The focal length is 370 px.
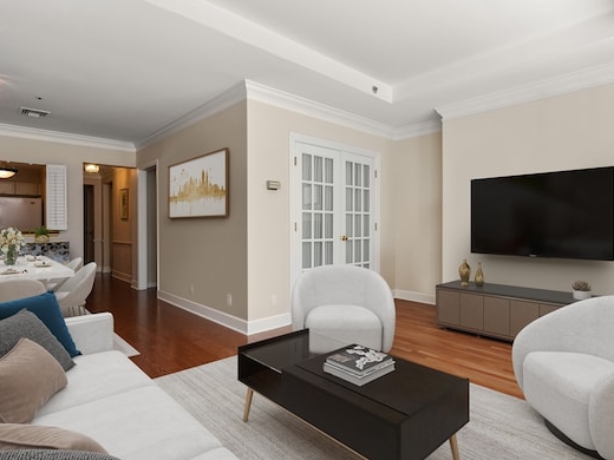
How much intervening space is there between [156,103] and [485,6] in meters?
3.63

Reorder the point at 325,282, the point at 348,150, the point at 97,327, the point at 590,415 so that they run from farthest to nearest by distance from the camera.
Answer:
the point at 348,150
the point at 325,282
the point at 97,327
the point at 590,415

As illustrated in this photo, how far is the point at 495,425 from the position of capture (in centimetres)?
227

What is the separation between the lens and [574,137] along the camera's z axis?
159 inches

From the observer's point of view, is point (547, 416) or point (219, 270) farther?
point (219, 270)

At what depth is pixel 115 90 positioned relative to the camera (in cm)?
411

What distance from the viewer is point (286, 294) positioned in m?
4.48

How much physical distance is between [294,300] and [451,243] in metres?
2.66

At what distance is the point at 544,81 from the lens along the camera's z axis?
412 centimetres

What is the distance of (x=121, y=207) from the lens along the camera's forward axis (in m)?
7.78

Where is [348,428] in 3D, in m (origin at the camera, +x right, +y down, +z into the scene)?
(0.18, 0.85, 1.61)

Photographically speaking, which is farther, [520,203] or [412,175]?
[412,175]

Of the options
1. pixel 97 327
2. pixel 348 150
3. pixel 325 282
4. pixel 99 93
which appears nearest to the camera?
pixel 97 327

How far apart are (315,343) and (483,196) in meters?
3.06

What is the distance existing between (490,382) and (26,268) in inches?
178

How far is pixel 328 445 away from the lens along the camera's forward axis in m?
2.03

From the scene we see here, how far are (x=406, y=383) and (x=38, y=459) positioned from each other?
1.52m

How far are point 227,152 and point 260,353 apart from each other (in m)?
2.71

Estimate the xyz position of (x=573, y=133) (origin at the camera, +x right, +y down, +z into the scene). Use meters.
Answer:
(2.75, -1.00, 4.04)

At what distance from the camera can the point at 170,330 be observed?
13.6 ft

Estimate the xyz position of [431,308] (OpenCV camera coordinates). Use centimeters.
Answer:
(173, 110, 536)

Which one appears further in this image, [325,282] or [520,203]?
[520,203]

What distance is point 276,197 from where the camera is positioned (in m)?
4.37
